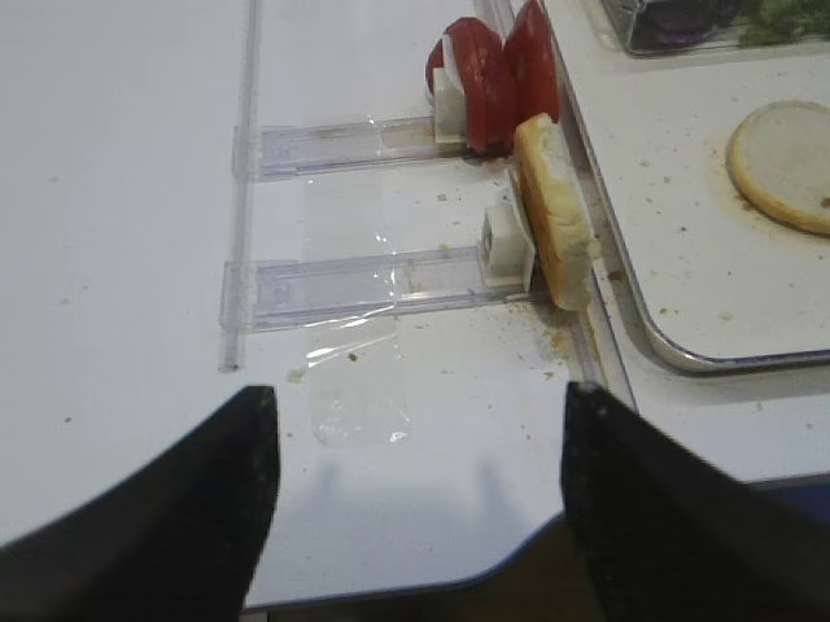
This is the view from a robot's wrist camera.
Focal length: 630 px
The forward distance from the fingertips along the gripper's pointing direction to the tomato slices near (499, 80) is 9.9 inches.
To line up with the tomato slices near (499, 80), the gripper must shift right.
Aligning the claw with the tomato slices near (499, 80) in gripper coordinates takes 1.8 inches right and 1.8 inches up.
